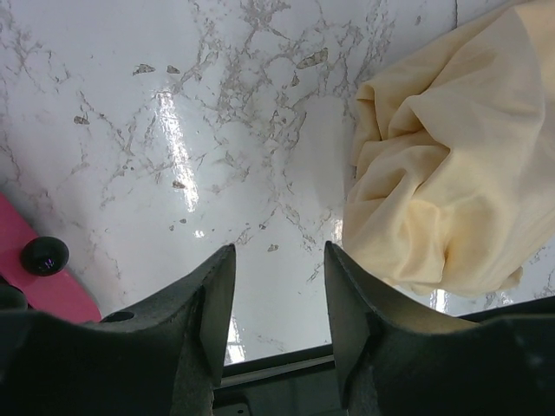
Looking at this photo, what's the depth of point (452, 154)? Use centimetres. roughly 15.5 centimeters
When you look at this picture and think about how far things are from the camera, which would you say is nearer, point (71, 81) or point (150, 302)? point (150, 302)
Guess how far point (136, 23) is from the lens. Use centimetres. roughly 23.5 centimeters
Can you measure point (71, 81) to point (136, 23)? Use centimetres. roughly 6.3 centimeters
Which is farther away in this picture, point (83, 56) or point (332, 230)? point (332, 230)
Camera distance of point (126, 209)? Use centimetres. roughly 28.8 centimeters
